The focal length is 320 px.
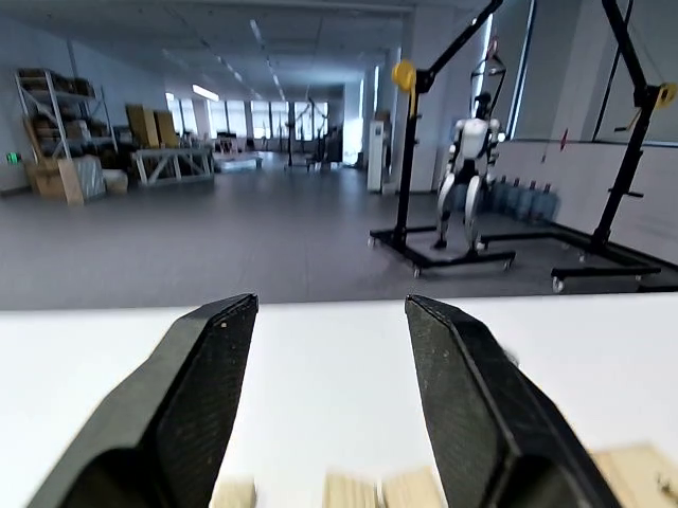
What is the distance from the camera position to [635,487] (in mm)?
204

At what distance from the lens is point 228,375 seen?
3.09 inches

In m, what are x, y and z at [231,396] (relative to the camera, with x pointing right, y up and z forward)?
(-0.027, -0.030, 0.081)

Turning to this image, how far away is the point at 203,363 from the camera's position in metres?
0.067

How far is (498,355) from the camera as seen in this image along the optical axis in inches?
2.55

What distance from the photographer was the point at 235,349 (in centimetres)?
8.4

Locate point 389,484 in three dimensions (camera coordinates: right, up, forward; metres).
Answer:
(0.033, -0.136, 0.211)

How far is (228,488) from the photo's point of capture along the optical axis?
21.8 centimetres

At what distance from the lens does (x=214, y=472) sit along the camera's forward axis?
0.072 metres

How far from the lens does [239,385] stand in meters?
0.088

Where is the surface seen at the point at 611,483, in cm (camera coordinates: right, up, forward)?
(17.9, -13.5, 20.8)

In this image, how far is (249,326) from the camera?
94 millimetres
